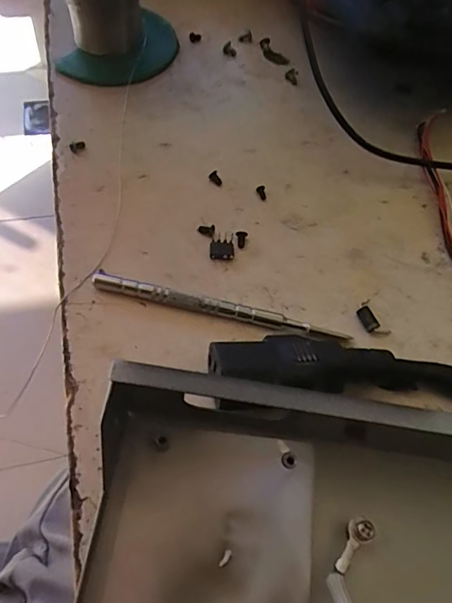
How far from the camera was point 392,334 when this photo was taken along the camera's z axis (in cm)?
17.7

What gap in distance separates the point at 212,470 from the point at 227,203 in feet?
0.357

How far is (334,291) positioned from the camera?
0.183 metres

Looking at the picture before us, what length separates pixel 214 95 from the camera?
9.20 inches

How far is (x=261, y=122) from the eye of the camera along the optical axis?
0.226 metres

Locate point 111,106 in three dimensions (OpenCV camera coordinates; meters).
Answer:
(-0.053, -0.091, 0.216)

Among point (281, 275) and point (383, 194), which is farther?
point (383, 194)

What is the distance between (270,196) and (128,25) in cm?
11.6

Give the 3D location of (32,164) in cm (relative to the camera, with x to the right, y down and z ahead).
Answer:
(-50.6, -35.7, 121.6)

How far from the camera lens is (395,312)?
182 mm

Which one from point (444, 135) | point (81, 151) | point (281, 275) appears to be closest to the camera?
point (281, 275)

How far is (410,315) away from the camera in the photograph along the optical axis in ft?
0.596

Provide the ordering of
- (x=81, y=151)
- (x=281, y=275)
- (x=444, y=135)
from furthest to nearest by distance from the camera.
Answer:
(x=444, y=135), (x=81, y=151), (x=281, y=275)

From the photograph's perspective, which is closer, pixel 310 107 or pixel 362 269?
pixel 362 269

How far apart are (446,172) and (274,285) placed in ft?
0.347

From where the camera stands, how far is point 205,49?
0.248 meters

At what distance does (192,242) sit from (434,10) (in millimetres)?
146

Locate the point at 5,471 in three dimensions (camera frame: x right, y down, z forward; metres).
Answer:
(-0.394, 0.304, 0.830)

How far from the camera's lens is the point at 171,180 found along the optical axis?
201 millimetres

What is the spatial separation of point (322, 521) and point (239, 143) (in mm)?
163

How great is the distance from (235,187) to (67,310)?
89 mm

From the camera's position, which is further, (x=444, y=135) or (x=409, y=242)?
(x=444, y=135)

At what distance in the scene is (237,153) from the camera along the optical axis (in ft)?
0.706
